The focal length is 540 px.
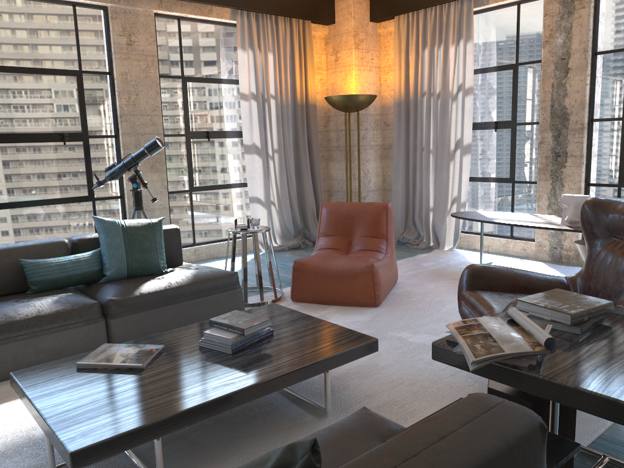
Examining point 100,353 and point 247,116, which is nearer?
point 100,353

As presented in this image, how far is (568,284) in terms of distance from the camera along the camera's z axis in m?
3.15

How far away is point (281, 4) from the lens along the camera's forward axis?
251 inches

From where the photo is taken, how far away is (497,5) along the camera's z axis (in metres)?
5.80

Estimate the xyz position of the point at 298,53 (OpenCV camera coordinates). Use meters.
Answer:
(-0.16, -2.25, 6.74)

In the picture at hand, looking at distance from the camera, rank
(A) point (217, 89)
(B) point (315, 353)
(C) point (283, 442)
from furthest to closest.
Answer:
(A) point (217, 89) → (B) point (315, 353) → (C) point (283, 442)

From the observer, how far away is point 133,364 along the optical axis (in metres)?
2.46

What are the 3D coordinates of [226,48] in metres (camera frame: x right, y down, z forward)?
(-0.99, -2.15, 6.27)

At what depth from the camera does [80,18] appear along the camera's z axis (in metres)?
5.22

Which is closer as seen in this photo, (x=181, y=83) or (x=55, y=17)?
(x=55, y=17)

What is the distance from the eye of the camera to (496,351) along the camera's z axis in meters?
1.74

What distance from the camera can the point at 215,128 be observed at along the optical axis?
629cm

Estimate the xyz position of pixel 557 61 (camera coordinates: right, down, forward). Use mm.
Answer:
(2430, -1705, 5353)

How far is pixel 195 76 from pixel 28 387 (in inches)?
176

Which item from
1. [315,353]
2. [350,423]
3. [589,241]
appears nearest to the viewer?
[350,423]

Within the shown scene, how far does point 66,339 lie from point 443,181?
4.39m

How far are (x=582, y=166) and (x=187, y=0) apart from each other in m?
4.34

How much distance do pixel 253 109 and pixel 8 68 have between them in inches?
100

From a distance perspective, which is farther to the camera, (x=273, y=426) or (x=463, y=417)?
(x=273, y=426)

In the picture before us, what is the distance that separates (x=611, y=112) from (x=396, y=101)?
97.9 inches

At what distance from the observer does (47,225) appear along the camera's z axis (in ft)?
17.1

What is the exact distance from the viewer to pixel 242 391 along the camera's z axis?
222 centimetres

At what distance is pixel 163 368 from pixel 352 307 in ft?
6.88
